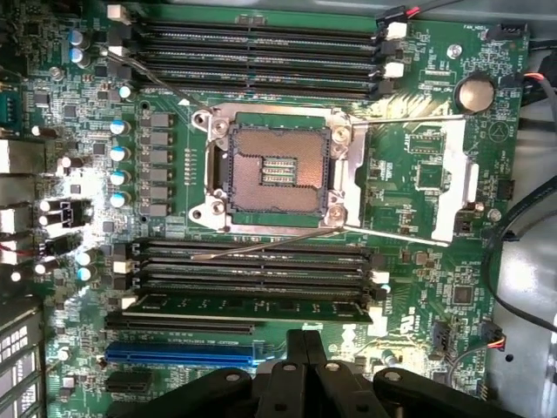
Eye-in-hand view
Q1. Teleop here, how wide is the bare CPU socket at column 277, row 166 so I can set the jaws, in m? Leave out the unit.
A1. 0.059

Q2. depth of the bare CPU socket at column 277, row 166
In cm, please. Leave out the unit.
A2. 20.4

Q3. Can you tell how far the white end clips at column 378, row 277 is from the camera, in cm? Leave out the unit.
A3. 19.6

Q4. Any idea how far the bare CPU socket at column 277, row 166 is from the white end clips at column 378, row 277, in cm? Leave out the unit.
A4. 8.7

